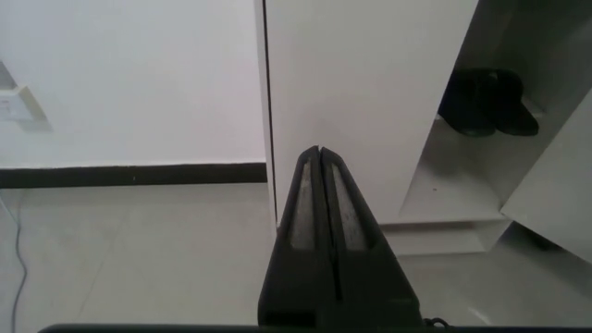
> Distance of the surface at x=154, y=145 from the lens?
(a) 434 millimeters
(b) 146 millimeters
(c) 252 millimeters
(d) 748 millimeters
d
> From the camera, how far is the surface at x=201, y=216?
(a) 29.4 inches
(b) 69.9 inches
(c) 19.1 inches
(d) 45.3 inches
a
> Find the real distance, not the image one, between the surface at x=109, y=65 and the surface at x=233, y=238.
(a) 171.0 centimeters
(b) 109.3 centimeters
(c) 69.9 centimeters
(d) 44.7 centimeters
d
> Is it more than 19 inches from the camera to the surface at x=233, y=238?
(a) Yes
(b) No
a
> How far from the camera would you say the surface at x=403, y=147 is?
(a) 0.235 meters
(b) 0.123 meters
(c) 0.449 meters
c
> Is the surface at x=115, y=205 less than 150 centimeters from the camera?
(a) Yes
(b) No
a
